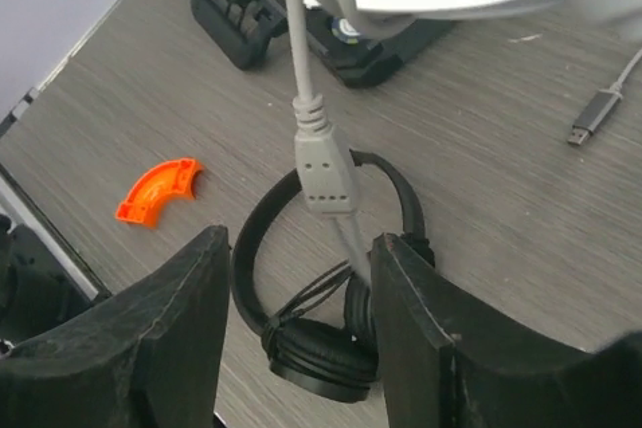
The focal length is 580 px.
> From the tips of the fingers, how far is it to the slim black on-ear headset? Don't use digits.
nine inches
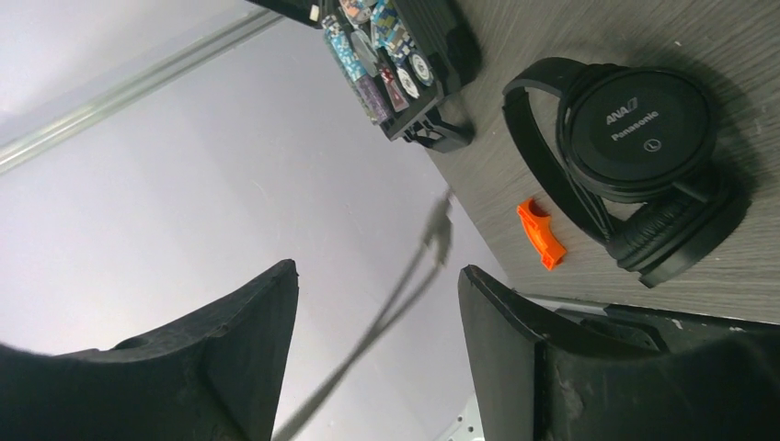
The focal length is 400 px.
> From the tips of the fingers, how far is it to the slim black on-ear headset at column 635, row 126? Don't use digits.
six inches
